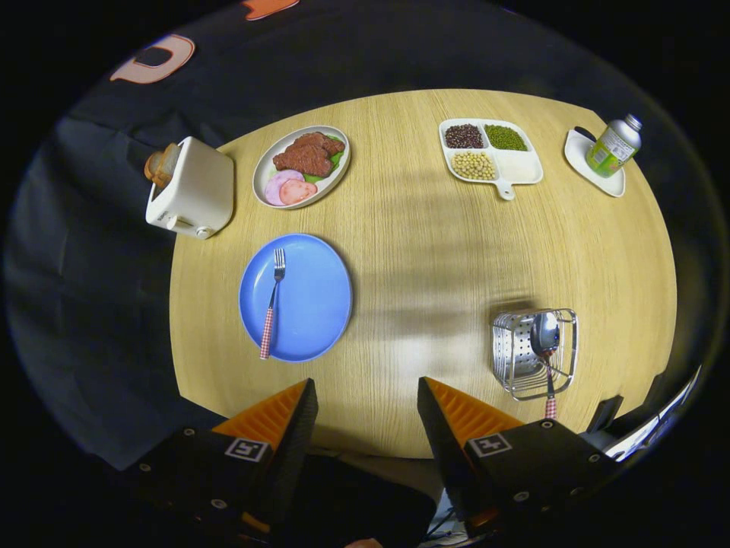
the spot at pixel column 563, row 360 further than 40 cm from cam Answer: No
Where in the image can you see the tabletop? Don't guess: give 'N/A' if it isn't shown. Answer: column 426, row 251
